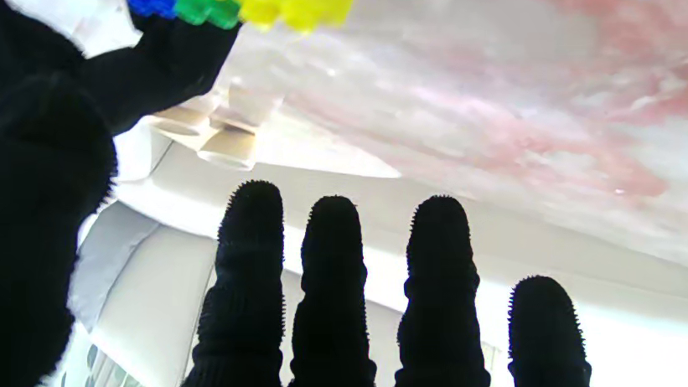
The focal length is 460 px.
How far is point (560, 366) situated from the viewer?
111 mm

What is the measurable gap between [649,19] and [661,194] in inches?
6.37

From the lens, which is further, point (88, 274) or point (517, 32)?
point (88, 274)

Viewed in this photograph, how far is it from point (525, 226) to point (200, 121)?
18.96 inches

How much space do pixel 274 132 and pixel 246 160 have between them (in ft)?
0.252

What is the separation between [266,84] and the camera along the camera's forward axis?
37.3 cm

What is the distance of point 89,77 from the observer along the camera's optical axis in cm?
16.3

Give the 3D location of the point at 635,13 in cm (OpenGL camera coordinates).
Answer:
(8.2, 5.1, -13.8)

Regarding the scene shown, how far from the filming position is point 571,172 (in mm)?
291

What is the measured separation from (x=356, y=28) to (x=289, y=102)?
0.623ft

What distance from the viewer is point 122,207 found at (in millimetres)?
690

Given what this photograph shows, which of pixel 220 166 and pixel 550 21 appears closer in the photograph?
pixel 550 21

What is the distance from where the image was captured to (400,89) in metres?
0.266

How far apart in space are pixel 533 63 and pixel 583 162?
107 mm

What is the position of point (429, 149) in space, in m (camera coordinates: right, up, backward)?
(0.066, 0.034, -0.366)

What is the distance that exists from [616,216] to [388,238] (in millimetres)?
207

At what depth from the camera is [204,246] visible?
0.598 metres

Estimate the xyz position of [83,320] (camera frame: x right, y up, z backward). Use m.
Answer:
(-0.380, -0.185, -0.633)

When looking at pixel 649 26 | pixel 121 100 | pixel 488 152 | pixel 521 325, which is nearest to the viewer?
pixel 521 325

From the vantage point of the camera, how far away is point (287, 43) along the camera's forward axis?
0.268 metres

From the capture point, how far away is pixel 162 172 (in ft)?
2.202

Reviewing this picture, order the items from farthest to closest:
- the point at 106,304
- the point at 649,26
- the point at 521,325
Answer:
the point at 106,304 → the point at 649,26 → the point at 521,325

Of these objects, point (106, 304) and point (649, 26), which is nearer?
point (649, 26)
